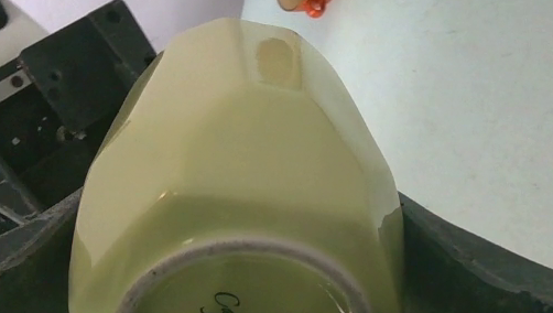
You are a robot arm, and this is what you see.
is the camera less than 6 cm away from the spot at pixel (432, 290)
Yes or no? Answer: no
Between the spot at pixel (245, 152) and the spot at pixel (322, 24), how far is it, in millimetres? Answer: 535
